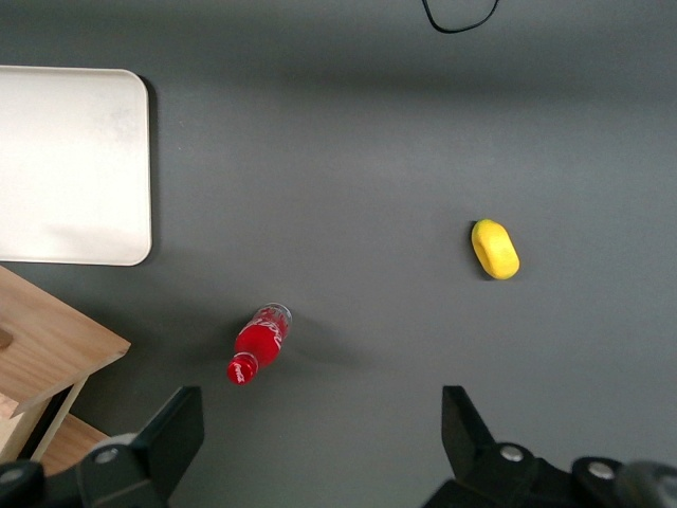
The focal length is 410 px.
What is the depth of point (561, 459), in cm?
62.3
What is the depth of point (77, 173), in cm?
57.4
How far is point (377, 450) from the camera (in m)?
0.623
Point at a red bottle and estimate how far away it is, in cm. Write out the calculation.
Position in the image: (259, 339)
Edge pixels: (241, 331), (275, 357)
Size in the image = sqrt((275 - 241)**2 + (357 - 331)**2) = 43 px
Real size ~ 4.9 cm
Distance from the camera = focal length * real size / size in the image = 410 * 4.9 / 43 = 46.7 cm
